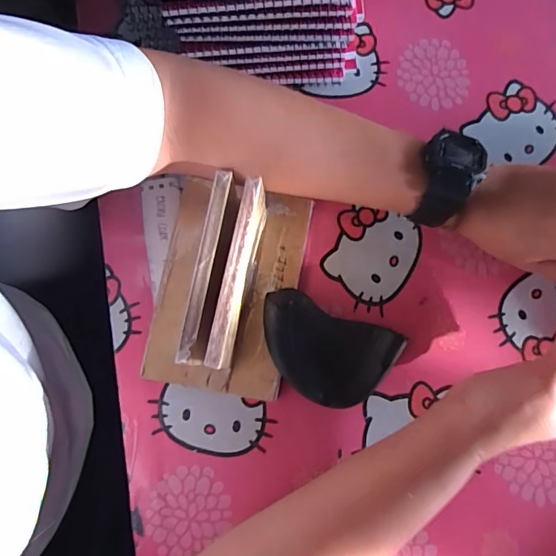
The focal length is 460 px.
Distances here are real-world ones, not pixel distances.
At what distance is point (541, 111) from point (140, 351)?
15.32 inches

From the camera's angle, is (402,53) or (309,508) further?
(402,53)

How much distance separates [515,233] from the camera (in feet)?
1.004

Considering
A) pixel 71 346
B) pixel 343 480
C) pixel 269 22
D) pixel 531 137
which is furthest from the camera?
pixel 71 346

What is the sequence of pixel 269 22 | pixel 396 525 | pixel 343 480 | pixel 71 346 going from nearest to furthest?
1. pixel 396 525
2. pixel 343 480
3. pixel 269 22
4. pixel 71 346

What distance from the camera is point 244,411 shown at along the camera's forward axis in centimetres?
34.6

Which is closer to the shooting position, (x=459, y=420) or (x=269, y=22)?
(x=459, y=420)

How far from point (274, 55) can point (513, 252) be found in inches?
9.18

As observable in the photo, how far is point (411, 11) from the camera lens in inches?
16.07

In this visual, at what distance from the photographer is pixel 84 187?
28.1 centimetres

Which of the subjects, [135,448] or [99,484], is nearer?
[135,448]

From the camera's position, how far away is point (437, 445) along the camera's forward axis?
0.914 ft

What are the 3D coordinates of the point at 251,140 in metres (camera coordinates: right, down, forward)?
(-0.017, -0.089, 0.293)

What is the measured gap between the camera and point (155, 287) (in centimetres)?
36.0

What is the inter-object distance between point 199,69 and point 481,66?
26.1 cm

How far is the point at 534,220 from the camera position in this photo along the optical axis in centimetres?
29.8

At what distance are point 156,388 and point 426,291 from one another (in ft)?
0.738

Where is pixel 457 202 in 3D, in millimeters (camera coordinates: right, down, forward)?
(122, -51, 308)

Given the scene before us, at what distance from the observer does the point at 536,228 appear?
29.7cm

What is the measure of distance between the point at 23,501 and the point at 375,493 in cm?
21.4

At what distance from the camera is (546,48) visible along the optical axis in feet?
1.321

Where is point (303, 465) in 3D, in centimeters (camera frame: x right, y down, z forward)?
(1.9, 13.9, 33.9)

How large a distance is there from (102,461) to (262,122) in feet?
1.101
